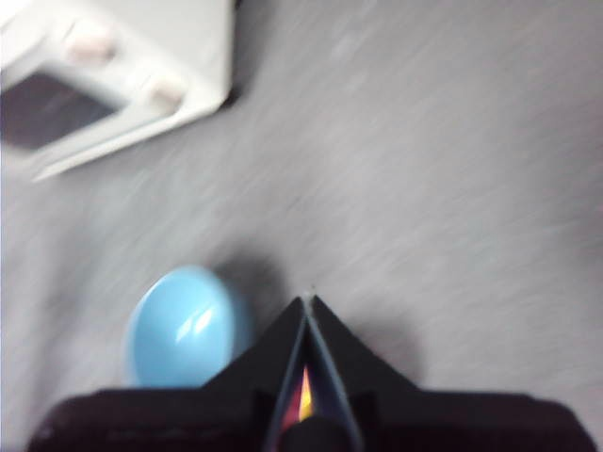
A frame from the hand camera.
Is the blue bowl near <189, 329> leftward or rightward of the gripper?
My answer: left.
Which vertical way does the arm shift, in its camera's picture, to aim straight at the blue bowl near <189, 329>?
Camera frame says down.
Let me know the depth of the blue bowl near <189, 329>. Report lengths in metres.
Looks like 0.420 m.
